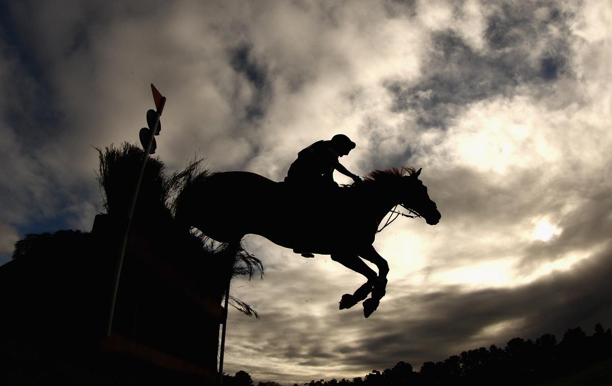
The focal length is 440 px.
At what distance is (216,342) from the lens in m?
9.91

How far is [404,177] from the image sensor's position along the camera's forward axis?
755cm

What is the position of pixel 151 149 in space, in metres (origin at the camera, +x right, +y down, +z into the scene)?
(-2.34, -0.65, 6.64)

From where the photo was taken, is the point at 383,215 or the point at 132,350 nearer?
the point at 132,350

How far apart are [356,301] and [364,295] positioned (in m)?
0.15

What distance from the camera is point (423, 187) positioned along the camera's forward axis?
24.9 feet

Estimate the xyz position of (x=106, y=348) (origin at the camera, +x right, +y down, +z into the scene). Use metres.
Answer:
(-2.33, 1.81, 5.13)

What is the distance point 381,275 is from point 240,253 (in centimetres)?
354

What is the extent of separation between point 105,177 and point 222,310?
152 inches

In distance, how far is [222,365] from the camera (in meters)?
9.09

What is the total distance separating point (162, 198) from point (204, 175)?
2.82 ft

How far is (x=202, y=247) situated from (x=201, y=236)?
0.73 feet

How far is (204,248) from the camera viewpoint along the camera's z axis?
849 cm

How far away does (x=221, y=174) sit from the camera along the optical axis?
6328 millimetres

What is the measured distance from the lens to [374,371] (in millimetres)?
8953

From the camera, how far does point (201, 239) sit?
27.7 ft

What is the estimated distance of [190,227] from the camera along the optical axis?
6.57m

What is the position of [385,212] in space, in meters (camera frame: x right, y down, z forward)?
(1.30, 0.32, 7.23)

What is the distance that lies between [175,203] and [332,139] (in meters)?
2.77
